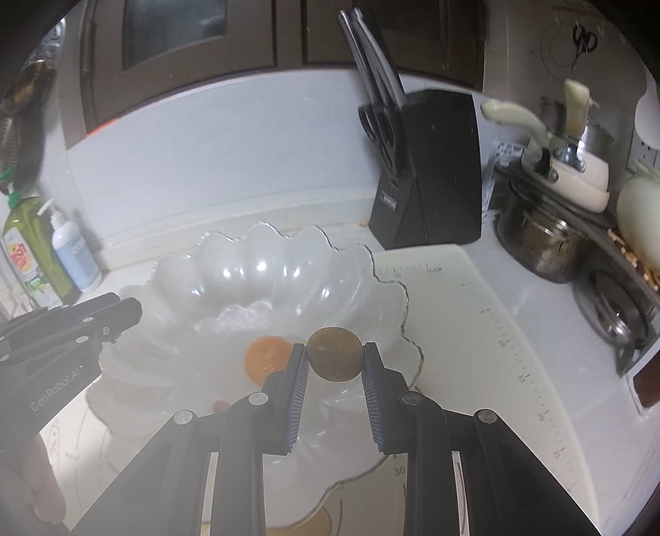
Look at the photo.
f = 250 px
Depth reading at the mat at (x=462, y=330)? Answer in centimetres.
25.0cm

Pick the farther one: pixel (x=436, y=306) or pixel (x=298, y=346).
Pixel (x=436, y=306)

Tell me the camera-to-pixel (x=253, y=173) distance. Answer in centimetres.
33.8cm

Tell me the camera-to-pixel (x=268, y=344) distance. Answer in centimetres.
19.3cm

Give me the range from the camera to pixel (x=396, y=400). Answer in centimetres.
7.5cm

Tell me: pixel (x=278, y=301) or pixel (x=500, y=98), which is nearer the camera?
Pixel (x=278, y=301)

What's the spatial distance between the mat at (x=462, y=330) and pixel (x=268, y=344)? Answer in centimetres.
20.1cm

